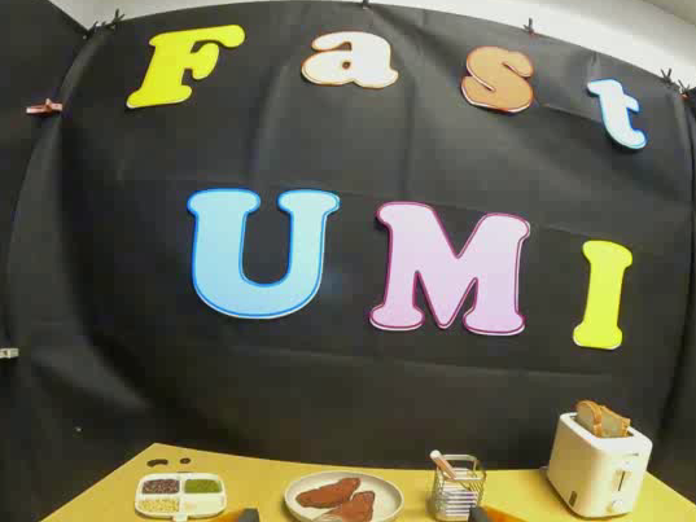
How far is the toaster near (599, 465) from where the picture was taken? Answer: ~52.6 cm
How far away from the viewer does the plate near (300, 505) sit? Answer: ~57.5 cm
Which is the closer of the two, the surface at (119, 408) or the surface at (557, 242)? Answer: the surface at (119, 408)
What is the distance between the camera and the surface at (318, 492)? Answer: ~61.4 cm
whats closer to the camera the surface at (602, 169) or the surface at (49, 434) Answer: the surface at (49, 434)
i need the depth for the surface at (183, 97) Answer: ~94.4 cm
In this picture, how far from the camera is the surface at (419, 284)? Answer: ~90.1 cm
